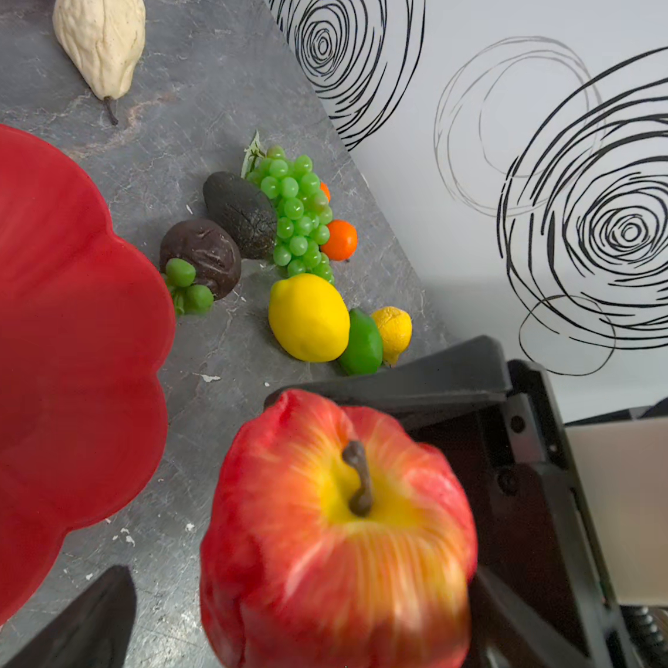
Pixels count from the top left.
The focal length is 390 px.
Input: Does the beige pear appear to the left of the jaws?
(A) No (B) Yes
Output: B
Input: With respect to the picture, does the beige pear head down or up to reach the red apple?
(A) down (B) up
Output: A
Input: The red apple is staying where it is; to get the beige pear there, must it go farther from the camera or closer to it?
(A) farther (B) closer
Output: B
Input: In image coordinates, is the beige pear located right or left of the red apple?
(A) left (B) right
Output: A
